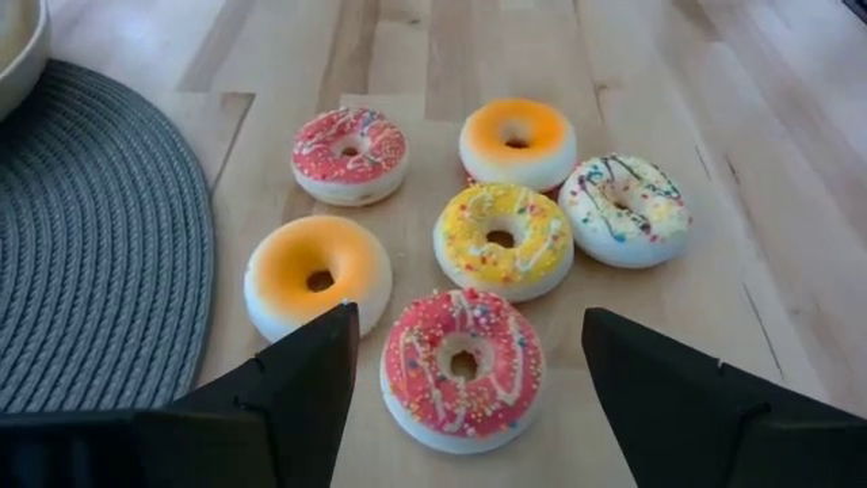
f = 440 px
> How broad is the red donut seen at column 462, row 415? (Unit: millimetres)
46
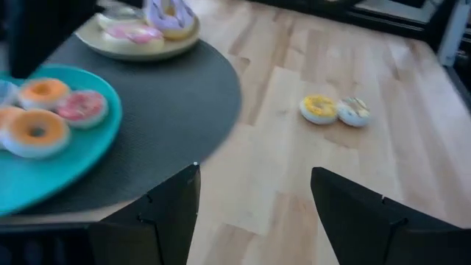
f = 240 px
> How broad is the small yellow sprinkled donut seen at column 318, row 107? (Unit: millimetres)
46
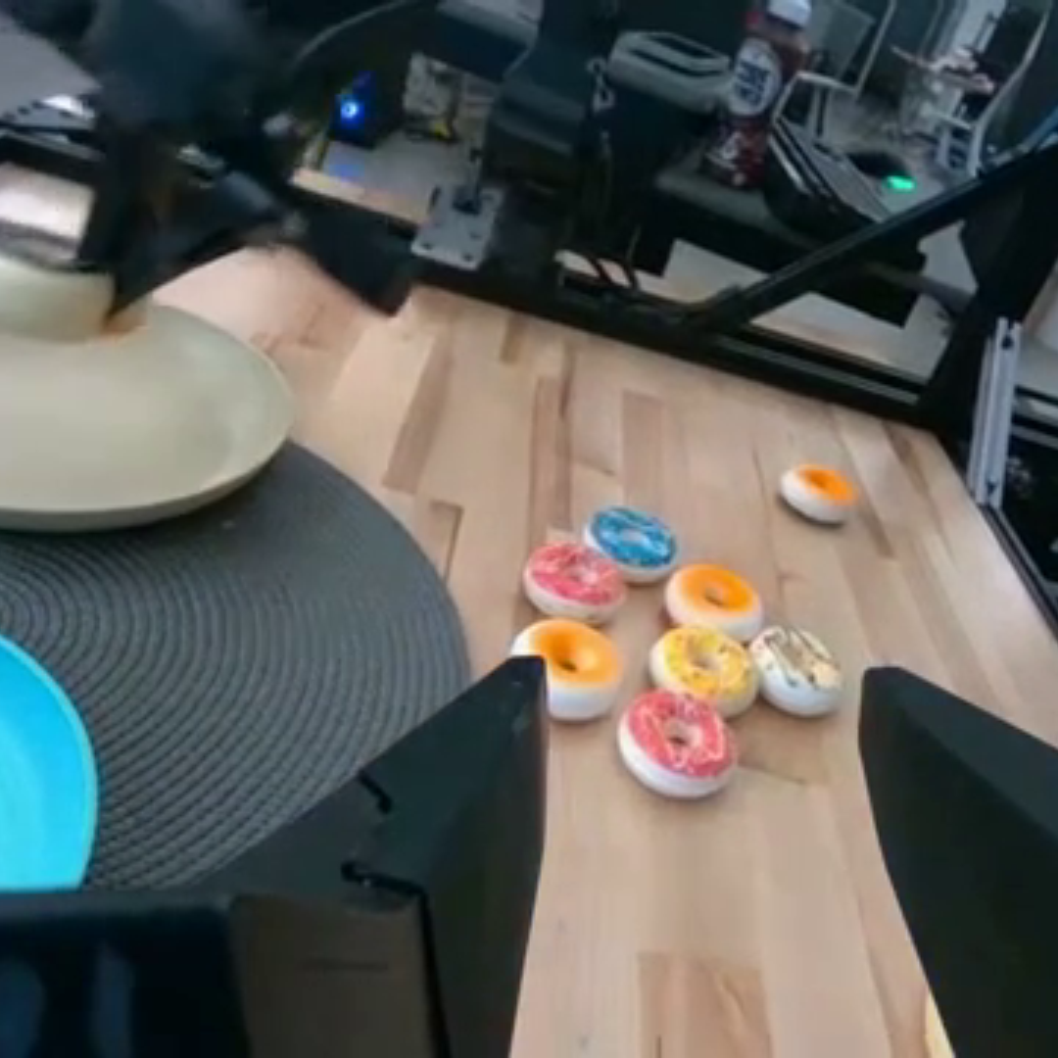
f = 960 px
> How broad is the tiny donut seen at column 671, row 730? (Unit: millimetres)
45
